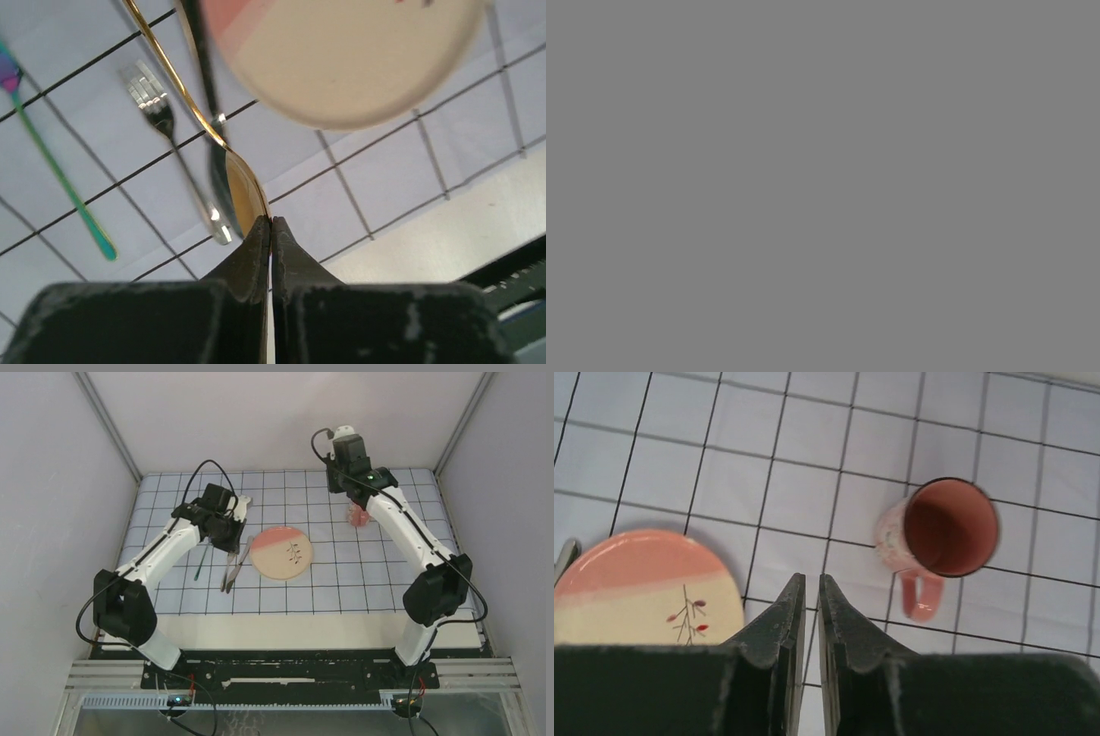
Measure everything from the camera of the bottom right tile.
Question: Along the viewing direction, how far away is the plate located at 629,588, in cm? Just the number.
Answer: 38.8

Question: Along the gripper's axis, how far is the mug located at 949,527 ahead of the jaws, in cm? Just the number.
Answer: 16.0

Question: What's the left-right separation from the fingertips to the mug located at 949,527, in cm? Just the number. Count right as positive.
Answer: 14.1

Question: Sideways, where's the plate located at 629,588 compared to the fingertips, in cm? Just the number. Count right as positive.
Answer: -20.3

